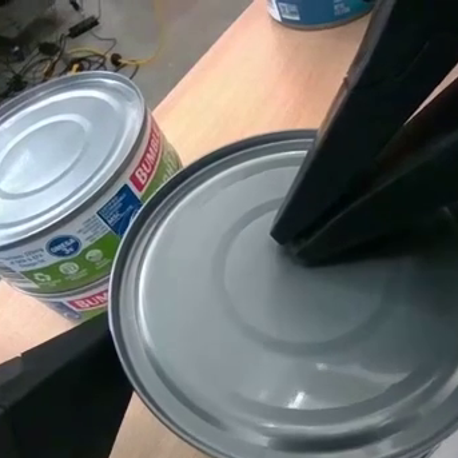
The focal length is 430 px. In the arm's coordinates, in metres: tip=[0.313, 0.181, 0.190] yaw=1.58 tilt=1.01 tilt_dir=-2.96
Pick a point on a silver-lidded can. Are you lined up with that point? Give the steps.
Silver-lidded can: at (237, 334)
Spot straight below the gripper: (306, 320)
Gap right in the picture ≈ -0.013 m
Gap up in the picture ≈ -0.010 m
Picture right, in the arm's axes = (cos(yaw), sin(yaw)) = (cos(1.58), sin(1.58)) = (-0.009, 1.000)
Picture up, in the arm's axes = (-sin(yaw), cos(yaw)) = (-1.000, -0.009)
Move = gap right × picture right + gap up × picture up = -0.013 × (-0.009, 1.000) + (-0.010) × (-1.000, -0.009) = (0.010, -0.013) m
New position = tip + move = (0.313, 0.181) + (0.010, -0.013) = (0.323, 0.168) m
Length of the move = √(0.010² + (-0.013)²) = 0.016 m
Lined up (within 0.02 m)? 0.016 < 0.02, so yes
